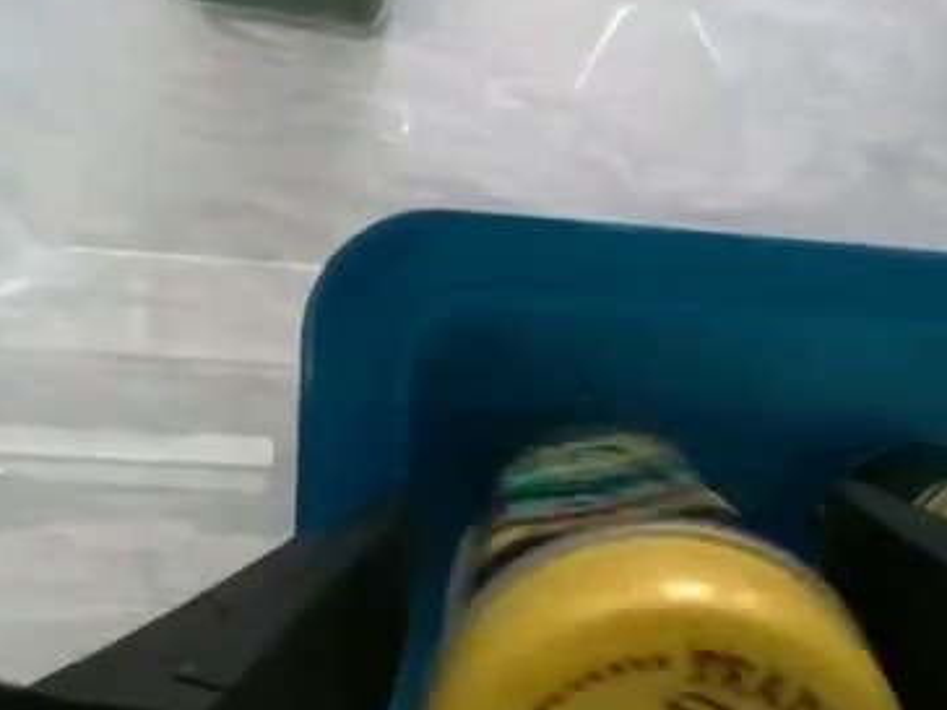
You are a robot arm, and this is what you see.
- What's the camera's distance to the yellow-lidded jar at (659, 682)?
(A) 47 millimeters
(B) 98 millimeters
(C) 68 millimeters
(D) 33 millimeters
- C
